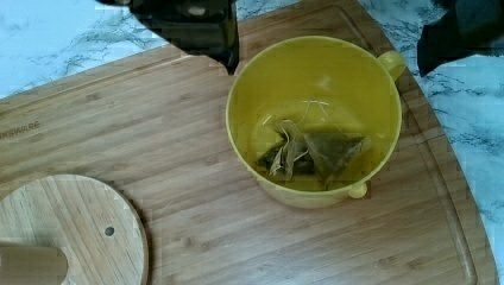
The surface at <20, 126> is 0.02 m above the work surface.
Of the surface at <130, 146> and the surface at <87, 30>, the surface at <130, 146> is higher.
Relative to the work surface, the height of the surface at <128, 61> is 0.02 m.
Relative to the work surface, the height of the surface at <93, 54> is 0.00 m.
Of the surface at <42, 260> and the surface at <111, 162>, the surface at <111, 162> is lower.
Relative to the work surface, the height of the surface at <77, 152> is 0.02 m.
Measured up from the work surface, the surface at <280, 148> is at 0.04 m.
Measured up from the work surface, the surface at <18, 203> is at 0.05 m.
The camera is 0.31 m above the work surface.
